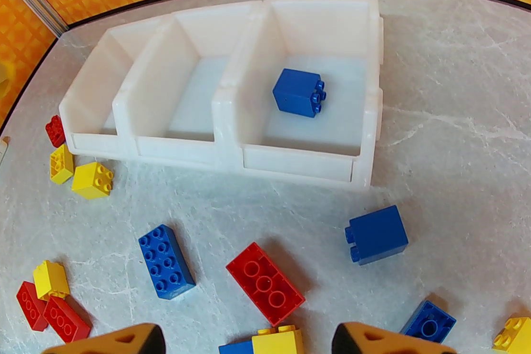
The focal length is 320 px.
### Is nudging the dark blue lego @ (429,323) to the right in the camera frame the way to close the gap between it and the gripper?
No.

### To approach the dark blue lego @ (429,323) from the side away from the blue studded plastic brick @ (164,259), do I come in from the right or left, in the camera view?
Right.

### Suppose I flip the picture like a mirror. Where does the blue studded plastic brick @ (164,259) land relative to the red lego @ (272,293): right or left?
Right.

